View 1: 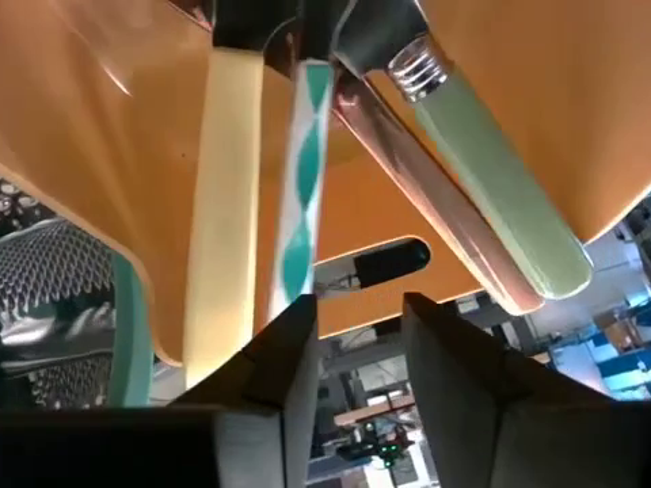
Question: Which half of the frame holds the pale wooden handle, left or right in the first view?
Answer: Left.

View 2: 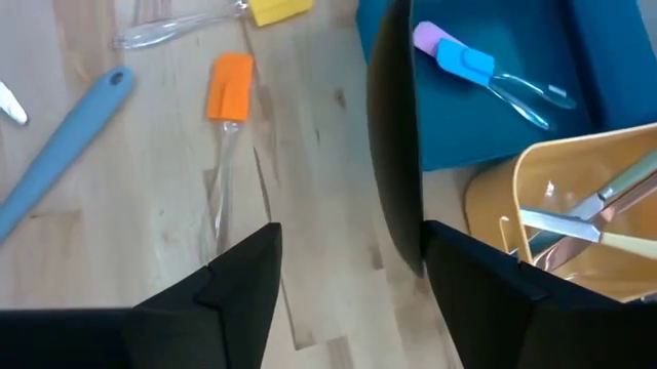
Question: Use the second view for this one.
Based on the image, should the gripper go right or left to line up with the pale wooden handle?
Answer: Right.

